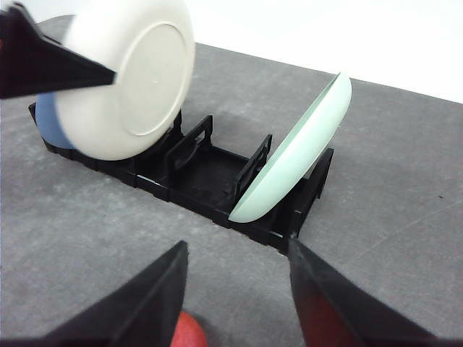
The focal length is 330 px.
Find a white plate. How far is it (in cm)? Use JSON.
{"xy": [307, 139], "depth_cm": 26.8}
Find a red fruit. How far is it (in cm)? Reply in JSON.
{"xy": [189, 335], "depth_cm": 25.3}
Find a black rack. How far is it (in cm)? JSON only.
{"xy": [189, 173], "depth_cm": 46.4}
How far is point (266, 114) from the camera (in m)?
0.588
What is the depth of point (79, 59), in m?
0.252
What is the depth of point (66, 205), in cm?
42.2
